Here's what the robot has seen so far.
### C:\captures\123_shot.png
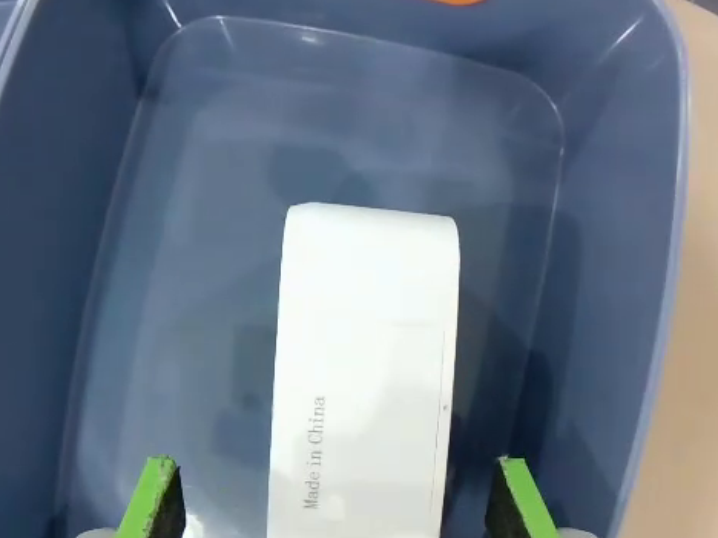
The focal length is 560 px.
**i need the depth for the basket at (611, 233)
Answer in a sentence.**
I'd estimate 6.6 inches.

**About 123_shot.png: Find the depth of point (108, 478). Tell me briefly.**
Around 8.2 inches.

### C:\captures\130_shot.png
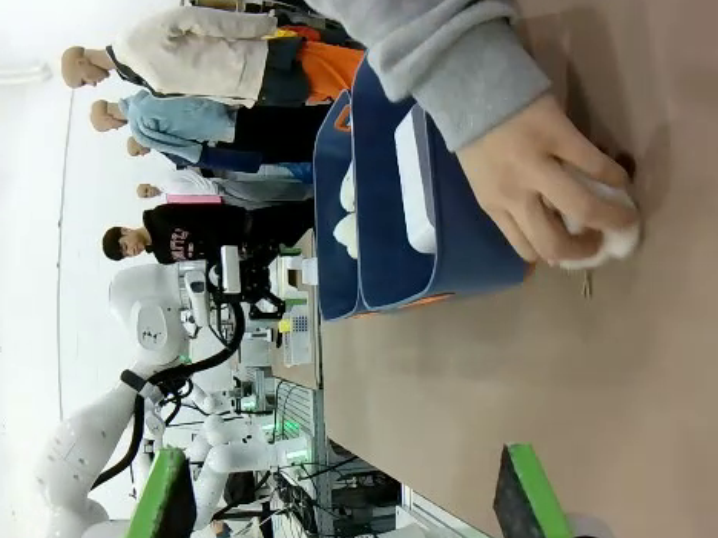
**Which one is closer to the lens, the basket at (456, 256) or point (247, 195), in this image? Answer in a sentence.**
The basket at (456, 256) is closer.

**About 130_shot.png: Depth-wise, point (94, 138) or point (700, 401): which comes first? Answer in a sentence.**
Point (700, 401) sits closer.

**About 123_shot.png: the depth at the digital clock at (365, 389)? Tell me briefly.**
Roughly 5.3 inches.

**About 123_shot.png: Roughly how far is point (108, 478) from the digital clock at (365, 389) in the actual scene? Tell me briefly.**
About 5.7 inches.

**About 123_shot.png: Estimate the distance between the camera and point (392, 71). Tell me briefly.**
Depth: 8.7 inches.

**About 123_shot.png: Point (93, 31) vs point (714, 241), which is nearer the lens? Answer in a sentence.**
Point (93, 31) is nearer.

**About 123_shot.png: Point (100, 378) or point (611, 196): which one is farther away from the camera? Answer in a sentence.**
That's point (100, 378).

